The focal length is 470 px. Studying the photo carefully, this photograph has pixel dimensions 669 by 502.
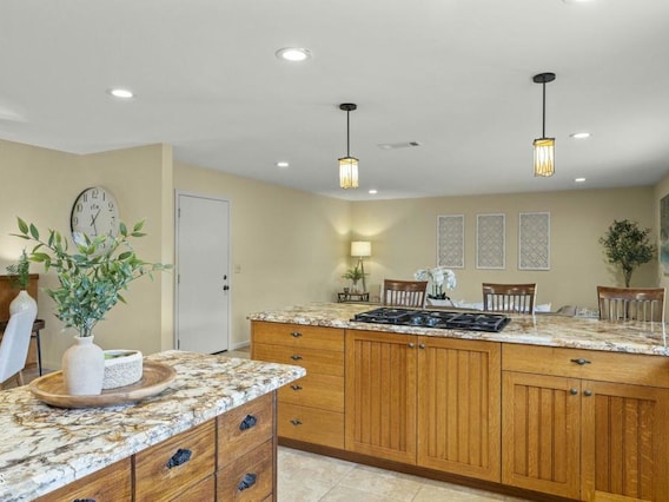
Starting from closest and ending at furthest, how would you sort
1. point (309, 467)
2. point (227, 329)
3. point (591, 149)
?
point (309, 467) < point (591, 149) < point (227, 329)

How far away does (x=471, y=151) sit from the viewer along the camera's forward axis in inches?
188

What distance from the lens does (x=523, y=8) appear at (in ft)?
6.45

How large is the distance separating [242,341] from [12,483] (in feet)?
18.3

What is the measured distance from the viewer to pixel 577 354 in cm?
234

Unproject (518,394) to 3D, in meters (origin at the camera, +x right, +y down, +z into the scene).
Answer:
(0.97, 0.76, 2.47)

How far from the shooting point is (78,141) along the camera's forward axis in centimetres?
433

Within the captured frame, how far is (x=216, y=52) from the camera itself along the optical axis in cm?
239

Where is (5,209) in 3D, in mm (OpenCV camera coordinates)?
(-3785, -480, 5330)

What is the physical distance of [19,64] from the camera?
2.55 metres

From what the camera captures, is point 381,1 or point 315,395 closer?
point 381,1

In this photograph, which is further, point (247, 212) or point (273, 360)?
point (247, 212)

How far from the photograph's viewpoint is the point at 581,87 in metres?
2.89

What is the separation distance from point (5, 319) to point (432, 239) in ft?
22.0

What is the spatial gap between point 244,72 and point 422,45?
3.33ft

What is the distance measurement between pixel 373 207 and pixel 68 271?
324 inches

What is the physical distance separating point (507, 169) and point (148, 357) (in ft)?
16.3

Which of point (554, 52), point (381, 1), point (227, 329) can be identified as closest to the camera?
point (381, 1)

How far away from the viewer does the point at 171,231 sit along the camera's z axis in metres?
4.45

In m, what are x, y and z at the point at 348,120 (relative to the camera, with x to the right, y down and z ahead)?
(0.10, -0.98, 3.53)

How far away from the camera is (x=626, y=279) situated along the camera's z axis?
7222mm

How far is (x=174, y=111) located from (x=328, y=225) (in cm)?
534

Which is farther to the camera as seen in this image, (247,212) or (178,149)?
(247,212)
